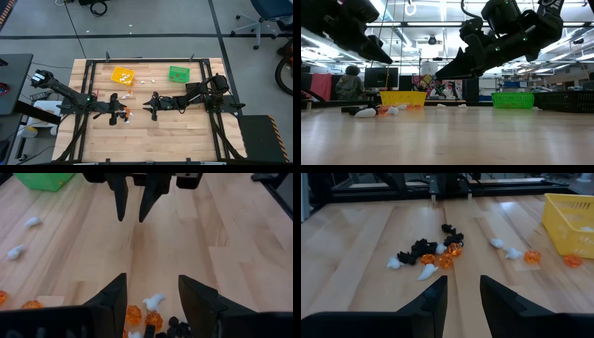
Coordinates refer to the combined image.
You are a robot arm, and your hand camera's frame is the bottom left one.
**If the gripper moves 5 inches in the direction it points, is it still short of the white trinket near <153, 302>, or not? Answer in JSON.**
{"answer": false}

